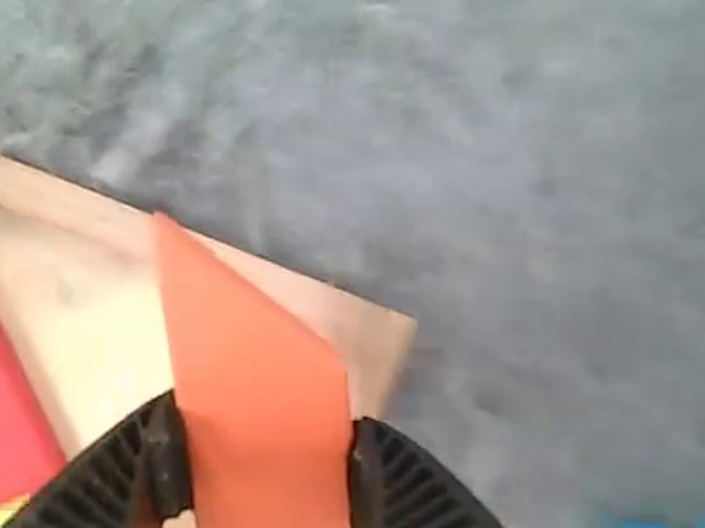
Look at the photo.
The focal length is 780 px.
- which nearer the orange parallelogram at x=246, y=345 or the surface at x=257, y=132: the orange parallelogram at x=246, y=345
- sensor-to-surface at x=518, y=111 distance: 195 mm
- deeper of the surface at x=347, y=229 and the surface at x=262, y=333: the surface at x=347, y=229
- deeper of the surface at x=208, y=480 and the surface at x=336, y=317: the surface at x=336, y=317
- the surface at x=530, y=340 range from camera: 198 mm
